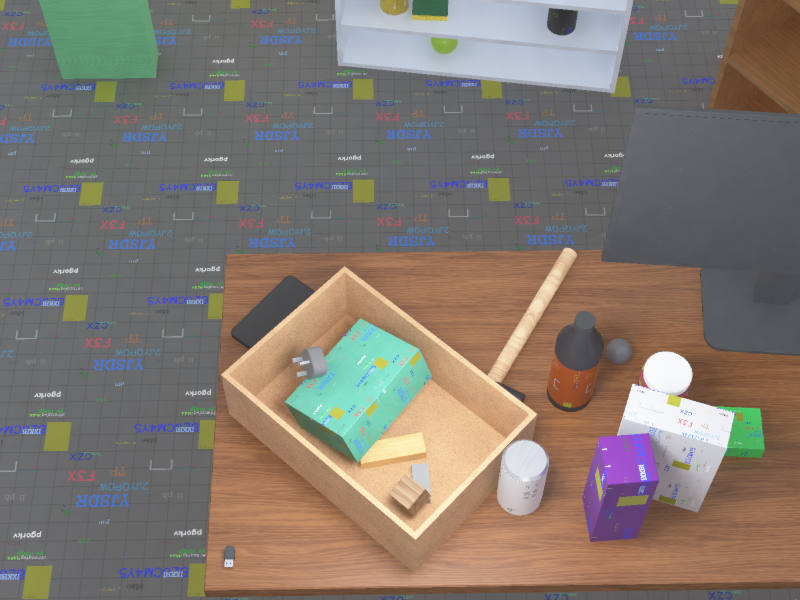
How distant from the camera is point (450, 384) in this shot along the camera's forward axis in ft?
6.65

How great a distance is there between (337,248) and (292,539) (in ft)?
4.53

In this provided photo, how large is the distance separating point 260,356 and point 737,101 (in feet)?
6.14

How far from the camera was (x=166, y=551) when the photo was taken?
109.86 inches

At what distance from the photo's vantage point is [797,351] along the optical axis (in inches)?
82.30

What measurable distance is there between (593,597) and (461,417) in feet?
2.90

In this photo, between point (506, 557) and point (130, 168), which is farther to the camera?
point (130, 168)

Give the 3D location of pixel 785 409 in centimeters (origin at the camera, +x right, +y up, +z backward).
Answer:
(59.2, -16.8, -204.5)

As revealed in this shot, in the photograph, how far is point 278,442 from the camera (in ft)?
6.40

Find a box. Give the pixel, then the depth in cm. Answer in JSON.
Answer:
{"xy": [619, 487], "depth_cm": 177.4}

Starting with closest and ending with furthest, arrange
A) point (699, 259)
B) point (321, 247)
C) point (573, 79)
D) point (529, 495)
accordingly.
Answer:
1. point (529, 495)
2. point (699, 259)
3. point (321, 247)
4. point (573, 79)

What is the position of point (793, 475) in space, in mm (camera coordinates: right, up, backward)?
(586, -261, -1984)

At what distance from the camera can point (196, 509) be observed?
2.84 meters

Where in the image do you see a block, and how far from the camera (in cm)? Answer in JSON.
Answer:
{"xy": [395, 451], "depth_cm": 197.5}

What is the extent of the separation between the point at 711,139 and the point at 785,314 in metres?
0.45

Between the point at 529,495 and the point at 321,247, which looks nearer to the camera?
the point at 529,495

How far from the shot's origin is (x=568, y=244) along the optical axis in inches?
127.18

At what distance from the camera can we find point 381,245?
322.6 centimetres

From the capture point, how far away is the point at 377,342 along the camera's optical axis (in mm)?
1983
